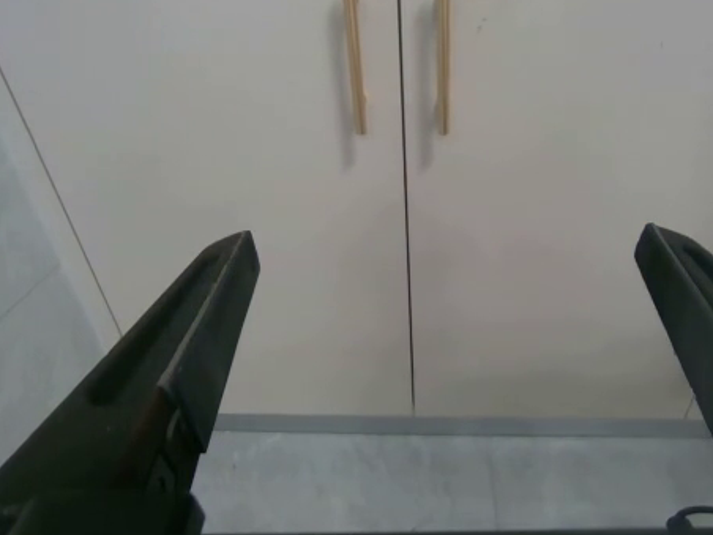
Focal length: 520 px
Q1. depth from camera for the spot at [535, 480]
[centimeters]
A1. It's 77.8 centimeters away.

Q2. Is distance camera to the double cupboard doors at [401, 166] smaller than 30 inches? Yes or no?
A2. yes

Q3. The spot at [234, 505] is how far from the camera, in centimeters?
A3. Approximately 81.2 centimeters.

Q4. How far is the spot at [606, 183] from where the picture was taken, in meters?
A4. It's 0.527 meters away.

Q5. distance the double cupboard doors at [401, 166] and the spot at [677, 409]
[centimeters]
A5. It's about 54.7 centimeters.

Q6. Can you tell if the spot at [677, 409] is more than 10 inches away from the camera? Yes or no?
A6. yes

